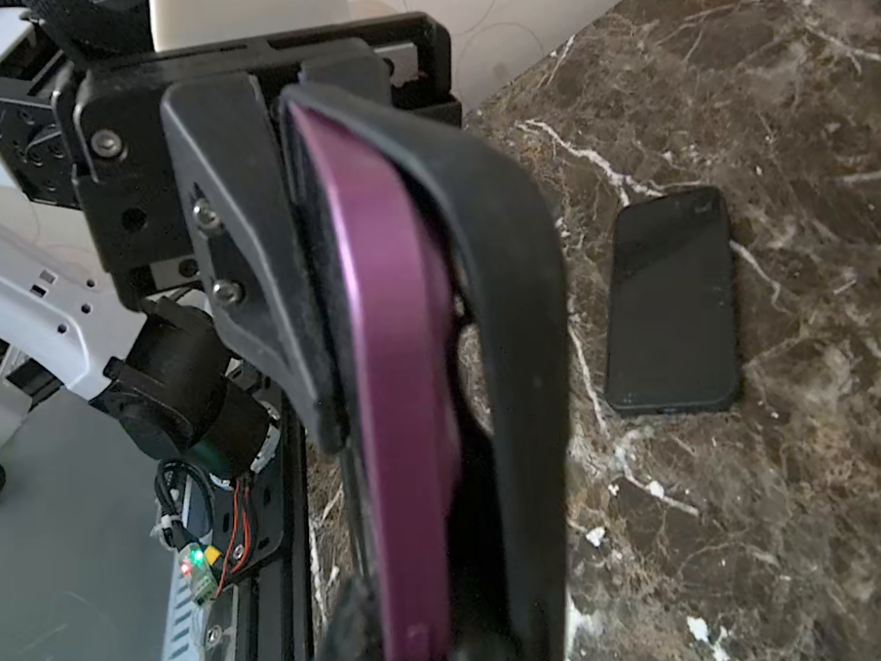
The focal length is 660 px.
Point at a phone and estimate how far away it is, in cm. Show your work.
Pixel: (669, 291)
Edge pixels: (609, 303), (732, 298)
Size in the image = sqrt((732 - 609)^2 + (303 - 298)^2) = 123 px
Physical size ≈ 7.2 cm
Distance from the camera = focal length * physical size / size in the image = 660 * 7.2 / 123 = 38.6 cm
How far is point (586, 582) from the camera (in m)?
0.34
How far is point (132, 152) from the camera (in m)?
0.16
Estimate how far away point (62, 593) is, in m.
0.57
